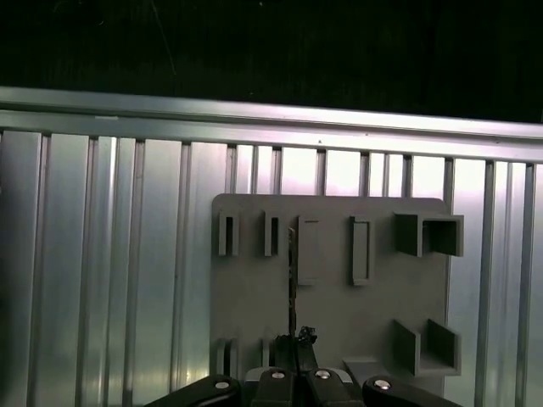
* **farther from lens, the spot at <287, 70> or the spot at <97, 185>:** The spot at <287, 70>.
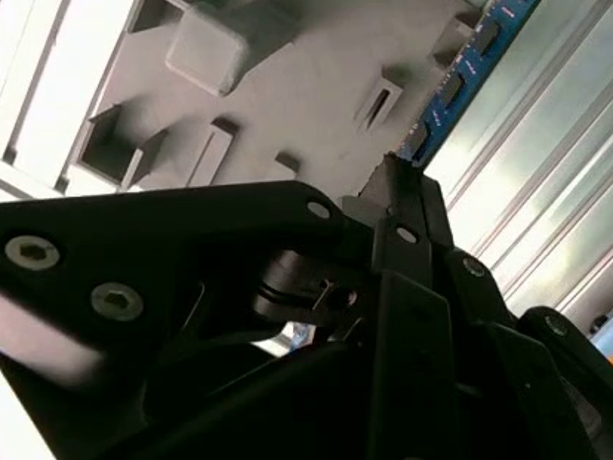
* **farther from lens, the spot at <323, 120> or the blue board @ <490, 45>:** The spot at <323, 120>.
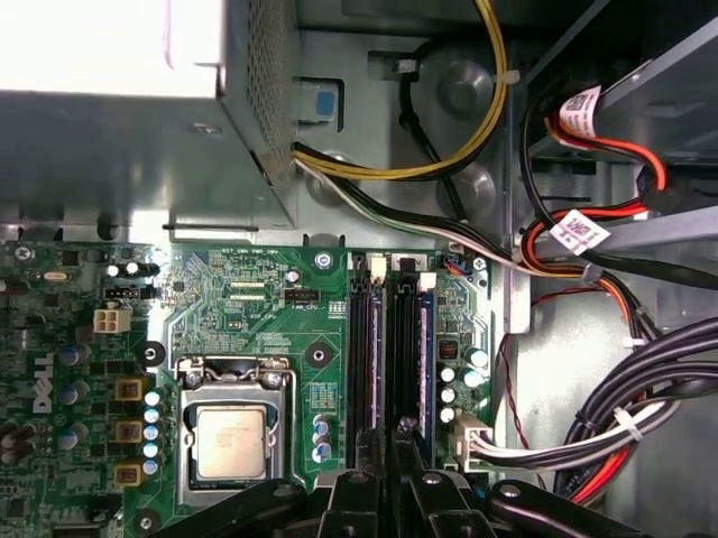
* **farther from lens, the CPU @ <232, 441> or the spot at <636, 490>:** The spot at <636, 490>.
